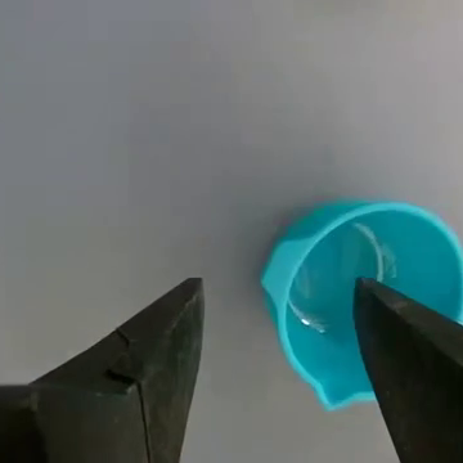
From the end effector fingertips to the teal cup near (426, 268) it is 3.1 in.
